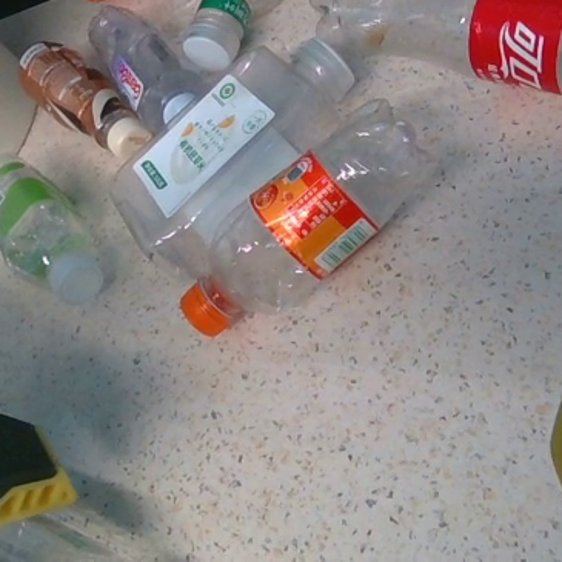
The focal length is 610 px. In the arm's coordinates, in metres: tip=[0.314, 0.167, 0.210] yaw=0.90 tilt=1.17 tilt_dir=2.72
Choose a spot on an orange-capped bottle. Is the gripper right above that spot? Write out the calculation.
Orange-capped bottle: at (304, 216)
Where the gripper would land: (512, 552)
Error right in the picture ≈ -0.053 m
Error up in the picture ≈ 0.143 m
Picture right, in the arm's axes = (cos(yaw), sin(yaw)) = (cos(0.90), sin(0.90)) = (0.622, 0.783)
Picture up, in the arm's axes = (-sin(yaw), cos(yaw)) = (-0.783, 0.622)
Move = error right · picture right + error up · picture up = -0.053 · (0.622, 0.783) + 0.143 · (-0.783, 0.622) = (-0.145, 0.047) m
Target = tip + move = (0.314, 0.167) + (-0.145, 0.047) = (0.169, 0.214) m
Distance to move = √((-0.145)² + 0.047²) = 0.152 m
Lined up (within 0.02 m)? 0.152 ≥ 0.02, so no
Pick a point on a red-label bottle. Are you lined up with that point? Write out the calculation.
Red-label bottle: at (535, 23)
Where the gripper would land: (512, 552)
Error right in the picture ≈ 0.073 m
Error up in the picture ≈ 0.201 m
Picture right, in the arm's axes = (cos(yaw), sin(yaw)) = (cos(0.90), sin(0.90)) = (0.622, 0.783)
Picture up, in the arm's axes = (-sin(yaw), cos(yaw)) = (-0.783, 0.622)
Move = error right · picture right + error up · picture up = 0.073 · (0.622, 0.783) + 0.201 · (-0.783, 0.622) = (-0.112, 0.182) m
Target = tip + move = (0.314, 0.167) + (-0.112, 0.182) = (0.202, 0.349) m
Distance to move = √((-0.112)² + 0.182²) = 0.214 m
Lined up (within 0.02 m)? 0.214 ≥ 0.02, so no
